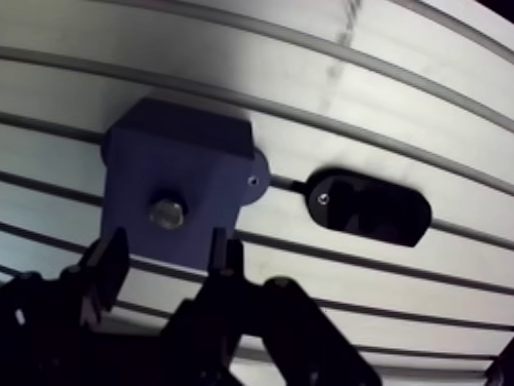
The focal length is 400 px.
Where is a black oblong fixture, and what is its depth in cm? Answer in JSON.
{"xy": [363, 206], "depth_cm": 27.0}
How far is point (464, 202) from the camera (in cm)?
28.5
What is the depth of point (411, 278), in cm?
32.0
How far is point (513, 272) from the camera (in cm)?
32.1
